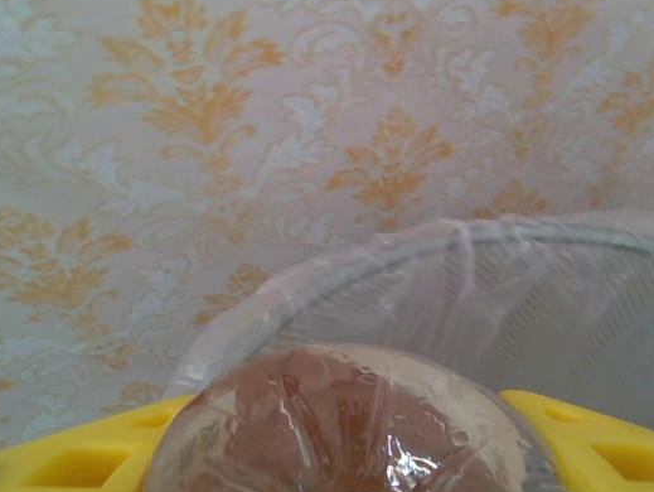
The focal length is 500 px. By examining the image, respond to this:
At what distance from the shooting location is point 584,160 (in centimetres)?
26.2

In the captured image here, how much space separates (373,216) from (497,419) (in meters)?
0.170

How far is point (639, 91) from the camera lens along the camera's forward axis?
23.8 centimetres

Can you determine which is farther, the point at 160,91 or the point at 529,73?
the point at 529,73

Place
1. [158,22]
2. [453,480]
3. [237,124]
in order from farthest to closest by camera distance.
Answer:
[237,124]
[158,22]
[453,480]

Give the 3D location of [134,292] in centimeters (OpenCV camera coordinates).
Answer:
(-8.1, 1.9, 21.1)

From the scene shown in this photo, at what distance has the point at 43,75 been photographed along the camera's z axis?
0.140 meters

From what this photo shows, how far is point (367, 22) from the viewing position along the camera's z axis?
16.2cm

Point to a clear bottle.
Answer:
[318,437]

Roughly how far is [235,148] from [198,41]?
4.1 centimetres

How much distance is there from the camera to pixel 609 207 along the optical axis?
308mm

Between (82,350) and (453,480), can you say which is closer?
(453,480)

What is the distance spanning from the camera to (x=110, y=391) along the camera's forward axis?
252mm

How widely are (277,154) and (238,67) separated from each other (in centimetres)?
3.8

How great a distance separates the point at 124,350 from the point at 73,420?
59mm

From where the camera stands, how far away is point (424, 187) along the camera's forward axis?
0.758 feet

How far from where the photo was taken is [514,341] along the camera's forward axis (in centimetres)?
20.3

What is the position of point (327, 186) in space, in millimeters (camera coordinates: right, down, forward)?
(0, -25, 208)
